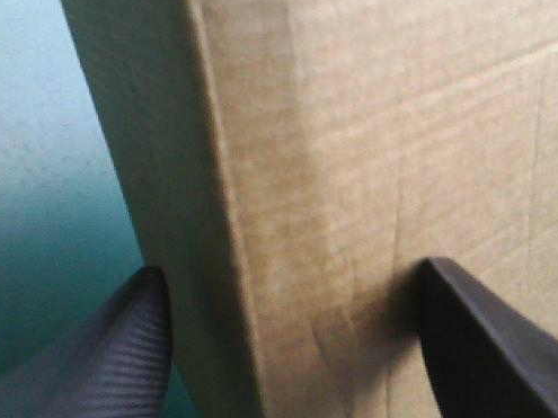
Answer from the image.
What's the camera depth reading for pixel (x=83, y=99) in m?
around 0.352 metres

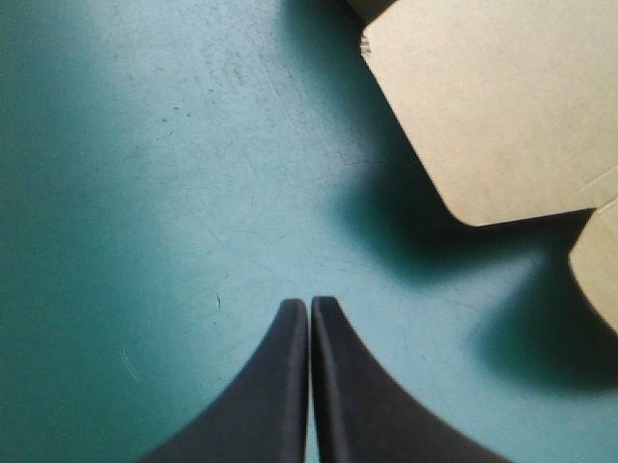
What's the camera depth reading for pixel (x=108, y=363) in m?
around 0.242 metres

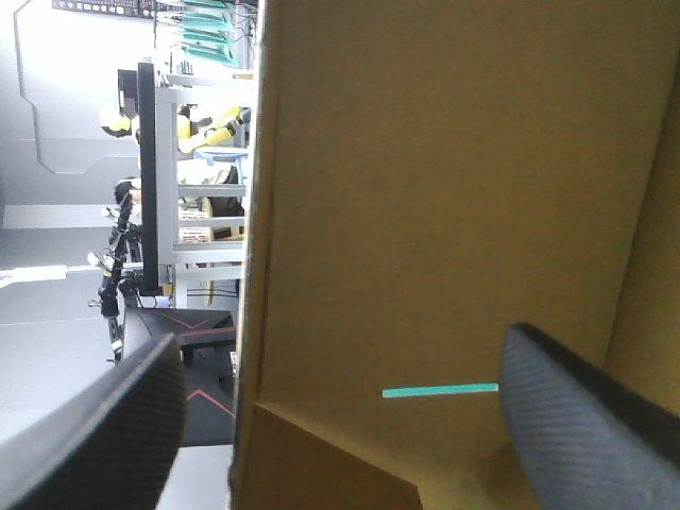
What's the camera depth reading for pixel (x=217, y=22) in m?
around 3.206 metres

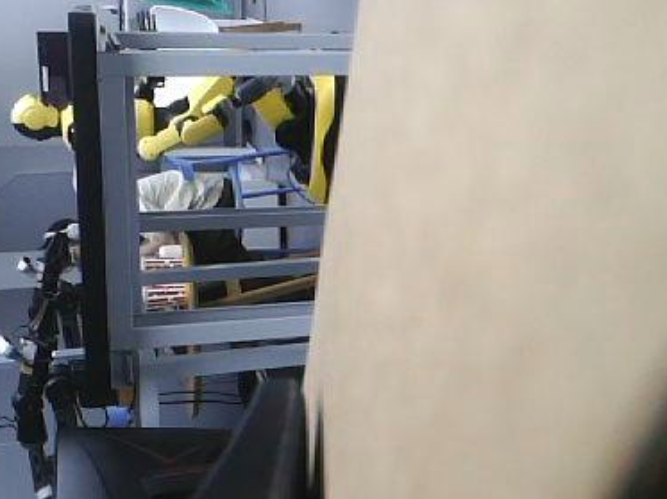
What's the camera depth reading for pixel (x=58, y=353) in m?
around 1.982 metres

